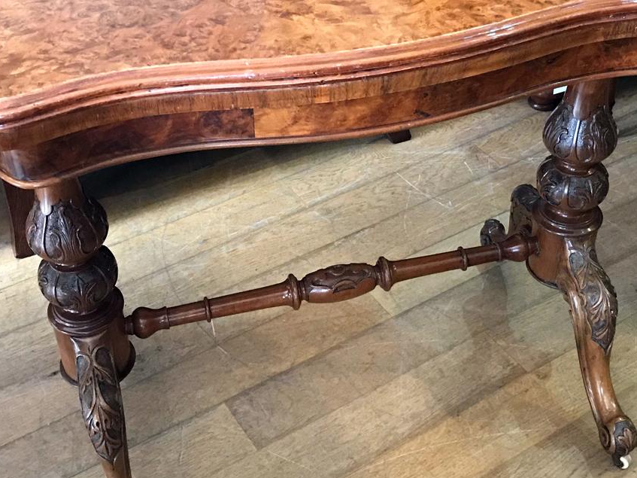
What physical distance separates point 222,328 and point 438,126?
0.77 metres

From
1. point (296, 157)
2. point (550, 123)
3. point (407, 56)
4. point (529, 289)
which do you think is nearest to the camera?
point (407, 56)

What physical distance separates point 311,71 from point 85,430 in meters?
0.83

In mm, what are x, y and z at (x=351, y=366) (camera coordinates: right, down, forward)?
(56, 213, 1621)

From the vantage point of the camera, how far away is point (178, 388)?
63.0 inches

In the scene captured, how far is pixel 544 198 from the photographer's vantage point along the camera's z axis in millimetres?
1440

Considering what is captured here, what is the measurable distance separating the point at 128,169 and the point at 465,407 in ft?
3.02

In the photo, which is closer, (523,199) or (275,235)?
(523,199)

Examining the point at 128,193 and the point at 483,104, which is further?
the point at 128,193

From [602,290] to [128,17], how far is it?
820mm

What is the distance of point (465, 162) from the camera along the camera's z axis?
6.67 ft

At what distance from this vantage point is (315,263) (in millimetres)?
1799

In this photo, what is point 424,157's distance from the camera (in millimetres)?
2055

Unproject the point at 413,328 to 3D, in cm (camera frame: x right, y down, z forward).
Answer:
(17, 16, 168)

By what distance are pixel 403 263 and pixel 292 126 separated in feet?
1.60

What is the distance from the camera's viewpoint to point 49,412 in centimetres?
157

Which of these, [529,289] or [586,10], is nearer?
[586,10]

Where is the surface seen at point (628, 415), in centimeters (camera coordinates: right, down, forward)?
(49, 28, 153)

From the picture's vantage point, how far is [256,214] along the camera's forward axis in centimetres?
192

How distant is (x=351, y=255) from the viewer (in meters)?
1.82

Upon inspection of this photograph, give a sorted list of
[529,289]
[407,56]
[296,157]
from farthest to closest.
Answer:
[296,157] > [529,289] > [407,56]

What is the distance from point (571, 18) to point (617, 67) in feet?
0.44

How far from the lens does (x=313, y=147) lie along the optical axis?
82.8 inches
